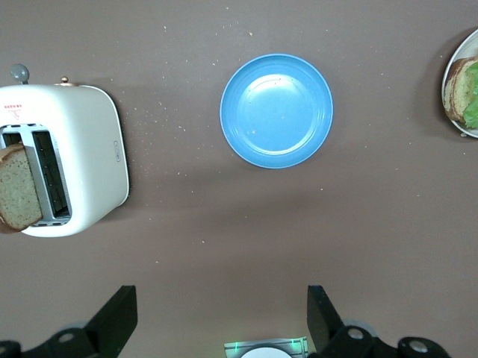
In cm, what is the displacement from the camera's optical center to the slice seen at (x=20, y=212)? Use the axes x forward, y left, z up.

(38.6, 29.8, -4.0)

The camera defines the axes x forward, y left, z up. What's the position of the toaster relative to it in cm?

(39.2, 24.0, 8.1)

